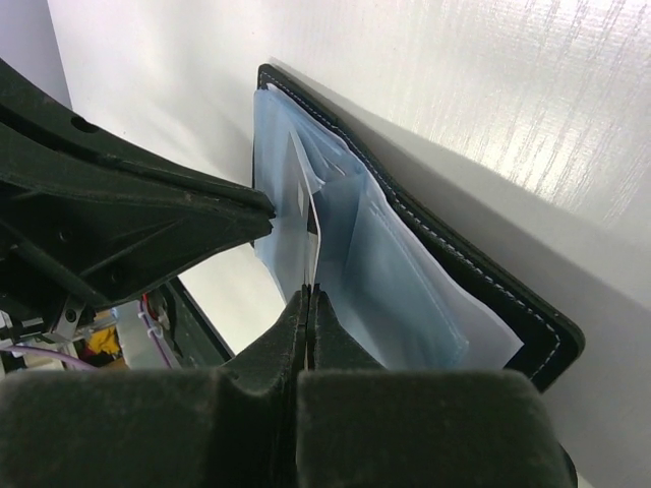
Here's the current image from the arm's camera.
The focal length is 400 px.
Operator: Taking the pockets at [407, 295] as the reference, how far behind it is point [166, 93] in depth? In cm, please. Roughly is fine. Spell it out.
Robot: sixteen centimetres
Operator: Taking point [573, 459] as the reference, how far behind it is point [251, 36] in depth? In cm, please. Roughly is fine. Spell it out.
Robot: six centimetres
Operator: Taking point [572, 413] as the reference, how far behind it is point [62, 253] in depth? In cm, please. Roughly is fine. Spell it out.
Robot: four centimetres
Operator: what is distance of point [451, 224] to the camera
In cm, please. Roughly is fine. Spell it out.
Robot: thirteen centimetres
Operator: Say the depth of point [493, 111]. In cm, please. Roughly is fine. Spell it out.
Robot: eleven centimetres
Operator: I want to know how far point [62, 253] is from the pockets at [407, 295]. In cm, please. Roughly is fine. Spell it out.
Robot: thirteen centimetres
